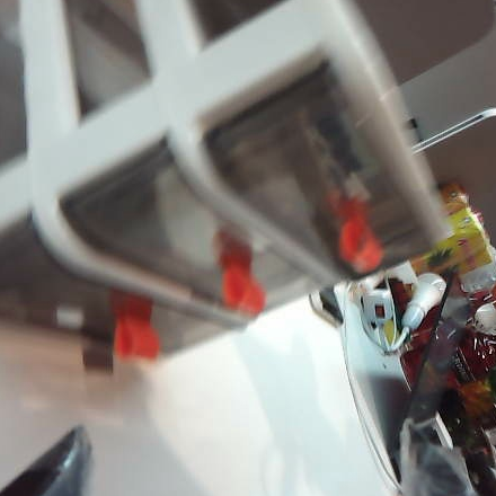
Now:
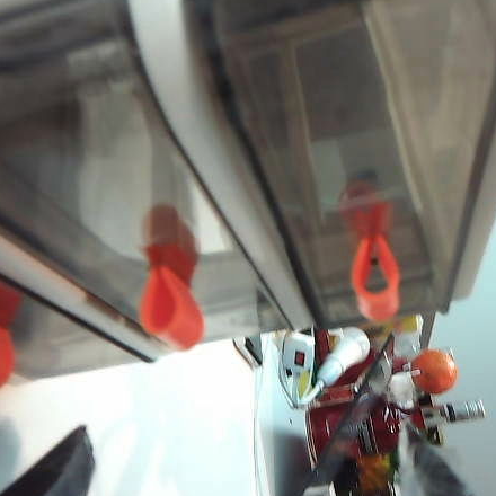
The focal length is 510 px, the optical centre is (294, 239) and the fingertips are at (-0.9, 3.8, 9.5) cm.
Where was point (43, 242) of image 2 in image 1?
[159, 270]
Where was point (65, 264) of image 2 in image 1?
[174, 278]
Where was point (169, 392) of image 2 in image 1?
[271, 354]
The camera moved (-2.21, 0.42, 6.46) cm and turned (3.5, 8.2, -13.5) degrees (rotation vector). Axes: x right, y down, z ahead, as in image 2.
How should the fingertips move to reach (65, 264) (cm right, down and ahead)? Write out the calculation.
Match in image 1: (174, 278)
Lens distortion: small, but the shift is too small to rely on once the turn is undone
Estimated depth ≈ 11.5 cm
Right of the camera = (x - centre x) × depth / focal length = (65 - 294) × 11.5 / 510 = -5.2 cm
Down from the camera = (y - centre y) × depth / focal length = (264 - 239) × 11.5 / 510 = 0.6 cm
From the fingertips = (right, down, depth) - fingertips = (-5.2, 0.6, 11.5) - (-0.9, 3.8, 9.5) = (-4.3, -3.2, 2.0) cm
Would closing now pinch that exact spot? no
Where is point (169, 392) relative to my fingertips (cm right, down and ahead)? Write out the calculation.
Match in image 1: (271, 354)
Lens distortion: small
Without the rotation = (271, 354) rotated by (-3.5, -8.2, 13.5) degrees = (165, 372)
Disparity in y = 372 - 392 = -20 px
Pixels from centre = 372 - 239 = 133 px
Depth = (focal length × move down - pixels from centre × move ahead) / disparity = (510 × 0.42 - 133 × 6.46) / (-20) = (214.2 - 859.18) / (-20) = -644.98 / (-20) = 32.2 cm
Right of the camera = (x - centre x) × depth / focal length = (169 - 294) × 32.2 / 510 = -7.9 cm
Down from the camera = (y - centre y) × depth / focal length = (392 - 239) × 32.2 / 510 = 9.7 cm
From the fingertips = (right, down, depth) - fingertips = (-7.9, 9.7, 32.2) - (-0.9, 3.8, 9.5) = (-7.0, 5.9, 22.7) cm
Would closing now pinch that exact spot? no
